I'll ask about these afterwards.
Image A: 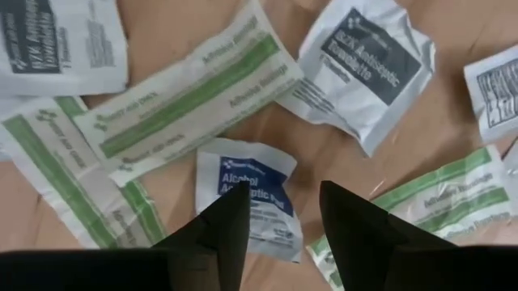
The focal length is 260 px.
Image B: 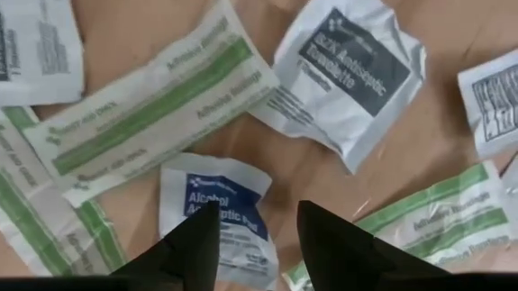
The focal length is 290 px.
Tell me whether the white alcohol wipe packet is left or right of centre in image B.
Right.
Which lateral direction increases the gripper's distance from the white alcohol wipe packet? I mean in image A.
Left.
